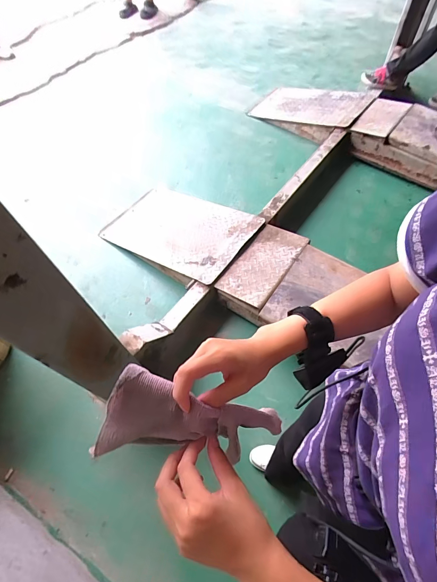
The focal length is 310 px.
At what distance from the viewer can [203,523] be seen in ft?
0.831

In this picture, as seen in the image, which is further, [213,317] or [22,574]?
[213,317]

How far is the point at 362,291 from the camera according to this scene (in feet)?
1.204

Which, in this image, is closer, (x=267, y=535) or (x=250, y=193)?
(x=267, y=535)

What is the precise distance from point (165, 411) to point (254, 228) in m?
1.365

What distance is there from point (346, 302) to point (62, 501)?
1297 mm

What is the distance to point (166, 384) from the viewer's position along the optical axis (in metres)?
0.305

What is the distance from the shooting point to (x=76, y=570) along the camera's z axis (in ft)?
3.032

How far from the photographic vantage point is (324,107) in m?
2.221

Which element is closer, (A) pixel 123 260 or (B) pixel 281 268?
(B) pixel 281 268

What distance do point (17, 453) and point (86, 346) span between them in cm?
92.0

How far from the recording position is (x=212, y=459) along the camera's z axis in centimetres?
30.2

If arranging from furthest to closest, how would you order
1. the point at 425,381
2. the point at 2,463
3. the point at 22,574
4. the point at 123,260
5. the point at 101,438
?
the point at 123,260 → the point at 2,463 → the point at 22,574 → the point at 101,438 → the point at 425,381

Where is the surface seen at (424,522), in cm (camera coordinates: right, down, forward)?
(12.9, 14.5, 17.1)

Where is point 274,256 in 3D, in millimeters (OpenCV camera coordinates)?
(271, -156, 1473)

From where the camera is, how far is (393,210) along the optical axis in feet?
5.815

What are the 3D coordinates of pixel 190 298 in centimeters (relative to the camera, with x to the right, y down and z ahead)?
(-11.6, 4.1, 140.1)

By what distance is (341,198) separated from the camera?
1.833 metres

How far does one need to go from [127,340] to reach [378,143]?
1854 millimetres

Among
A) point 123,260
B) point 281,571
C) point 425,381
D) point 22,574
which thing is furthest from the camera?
point 123,260

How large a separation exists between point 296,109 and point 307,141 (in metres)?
0.318

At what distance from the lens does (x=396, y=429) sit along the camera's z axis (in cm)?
21.9

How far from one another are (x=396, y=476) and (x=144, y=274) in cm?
155.8
